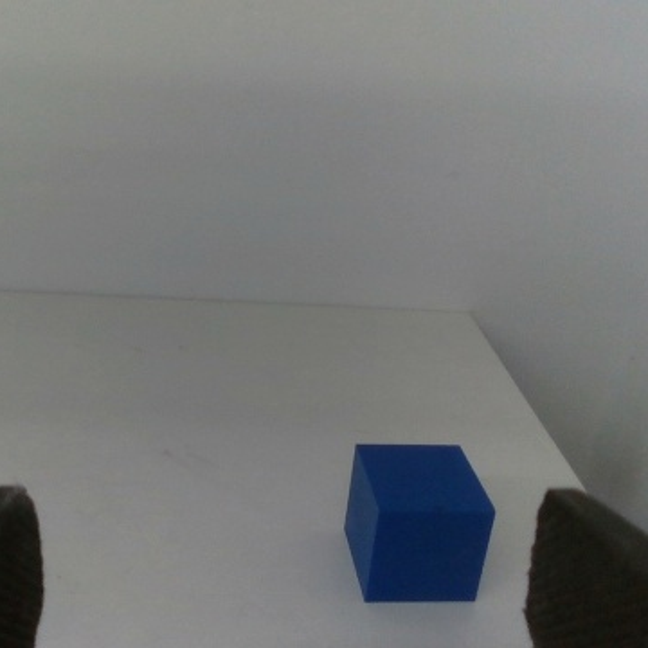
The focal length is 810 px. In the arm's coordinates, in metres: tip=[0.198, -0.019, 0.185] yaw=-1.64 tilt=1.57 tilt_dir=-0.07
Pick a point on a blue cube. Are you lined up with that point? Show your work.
Blue cube: at (418, 521)
Going straight down, the gripper lands: below the picture
Gap right in the picture: about 0.069 m
Gap up in the picture: about 0.185 m
Picture right, in the arm's axes = (cos(yaw), sin(yaw)) = (cos(-1.64), sin(-1.64)) = (-0.069, -0.998)
Picture up, in the arm's axes = (-sin(yaw), cos(yaw)) = (0.998, -0.069)
Move = gap right * picture right + gap up * picture up = 0.069 * (-0.069, -0.998) + 0.185 * (0.998, -0.069) = (0.180, -0.082) m
Target = tip + move = (0.198, -0.019) + (0.180, -0.082) = (0.378, -0.101) m
Distance to move = sqrt(0.180^2 + (-0.082)^2) = 0.198 m
Lined up (within 0.02 m)? 0.198 >= 0.02, so no
